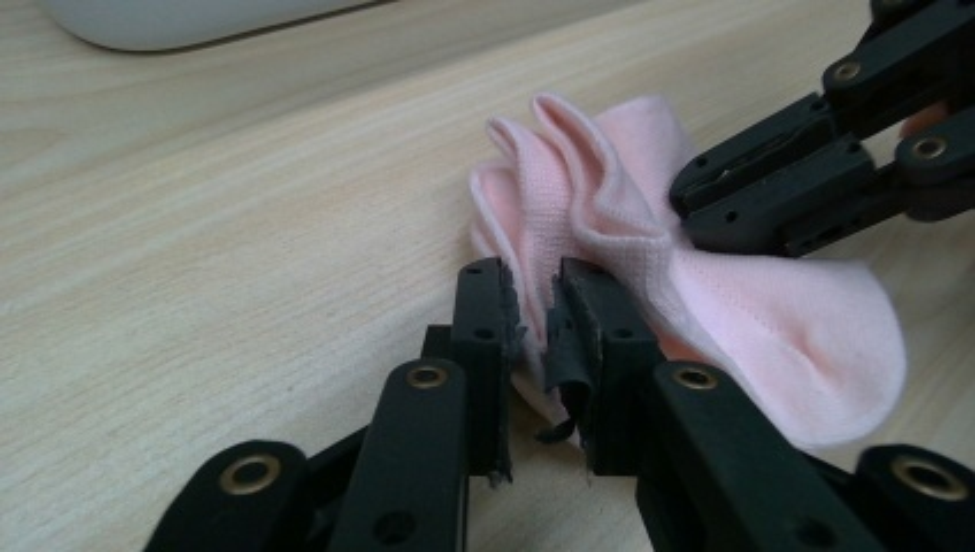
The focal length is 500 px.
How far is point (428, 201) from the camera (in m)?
0.140
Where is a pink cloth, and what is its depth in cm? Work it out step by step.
Position in the image: (787, 320)
Opposite edges: (475, 244), (881, 289)
Apparent span = √((881 - 475)² + (289 - 244)²) = 408 px
Actual span ≈ 8.1 cm
Depth = focal length · actual span / apparent span = 500 · 8.1 / 408 = 9.9 cm
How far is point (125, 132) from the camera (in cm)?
13.6
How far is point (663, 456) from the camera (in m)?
0.068
